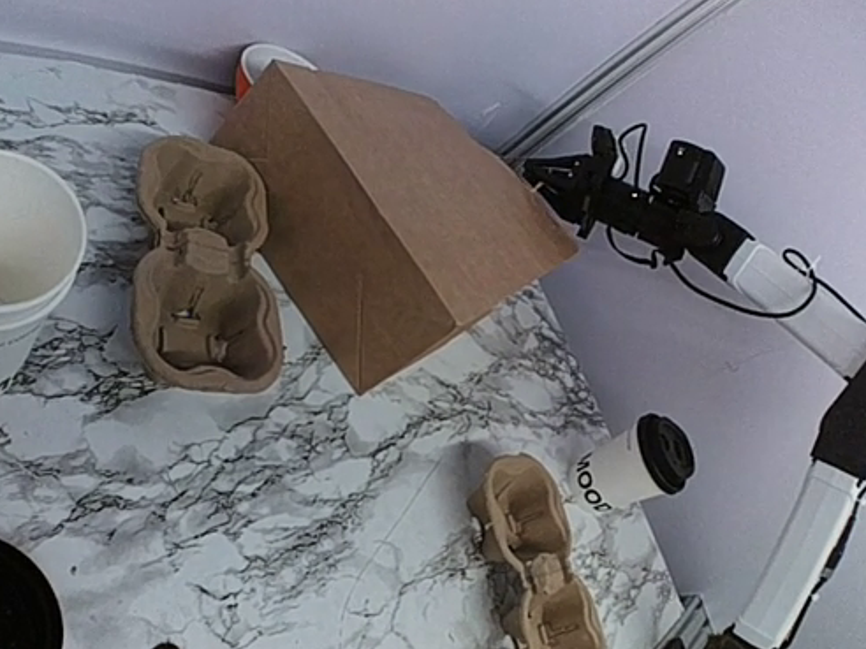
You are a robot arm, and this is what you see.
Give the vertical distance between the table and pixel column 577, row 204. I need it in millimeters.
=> 143
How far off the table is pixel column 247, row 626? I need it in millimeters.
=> 0
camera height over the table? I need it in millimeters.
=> 342
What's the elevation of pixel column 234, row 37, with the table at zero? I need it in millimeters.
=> 48
